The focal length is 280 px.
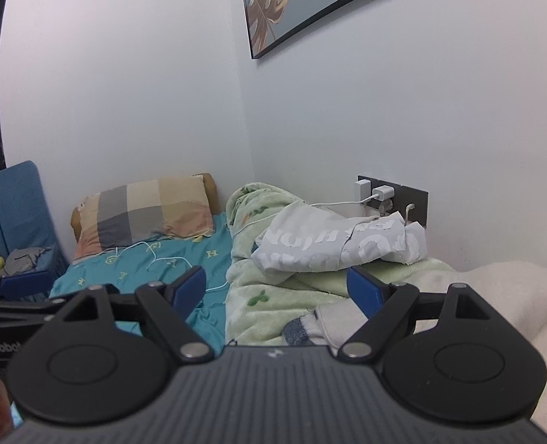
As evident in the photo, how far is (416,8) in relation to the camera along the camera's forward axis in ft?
1.327

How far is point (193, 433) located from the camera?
0.113ft

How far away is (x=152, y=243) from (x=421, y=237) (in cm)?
105.5

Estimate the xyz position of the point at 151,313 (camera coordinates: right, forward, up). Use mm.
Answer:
(-36, 73, -27)

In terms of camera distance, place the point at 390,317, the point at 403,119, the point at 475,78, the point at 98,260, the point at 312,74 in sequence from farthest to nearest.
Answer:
the point at 98,260 → the point at 312,74 → the point at 403,119 → the point at 475,78 → the point at 390,317

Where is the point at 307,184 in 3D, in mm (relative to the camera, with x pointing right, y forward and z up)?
(137, 1104, 151)

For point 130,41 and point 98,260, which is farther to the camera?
point 130,41

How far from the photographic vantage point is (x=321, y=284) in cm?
46.0

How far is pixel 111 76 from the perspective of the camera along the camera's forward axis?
1.188 m

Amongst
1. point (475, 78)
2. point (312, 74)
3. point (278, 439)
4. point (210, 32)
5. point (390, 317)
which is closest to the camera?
point (278, 439)

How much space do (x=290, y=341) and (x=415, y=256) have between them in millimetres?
229

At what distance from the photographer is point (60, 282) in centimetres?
84.4

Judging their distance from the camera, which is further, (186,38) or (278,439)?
(186,38)

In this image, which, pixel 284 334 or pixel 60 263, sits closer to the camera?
pixel 284 334

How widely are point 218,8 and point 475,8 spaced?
1.515 m

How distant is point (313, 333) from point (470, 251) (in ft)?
1.336

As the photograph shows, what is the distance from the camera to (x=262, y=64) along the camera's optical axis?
1.172 metres

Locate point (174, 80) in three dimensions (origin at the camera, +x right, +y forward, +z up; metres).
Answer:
(-0.563, 1.337, 0.786)

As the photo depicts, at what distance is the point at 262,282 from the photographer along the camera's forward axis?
1.731 feet

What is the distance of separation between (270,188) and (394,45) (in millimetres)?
671

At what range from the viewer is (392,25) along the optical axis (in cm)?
48.6

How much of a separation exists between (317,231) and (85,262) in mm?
1045

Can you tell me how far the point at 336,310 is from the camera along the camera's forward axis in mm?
376
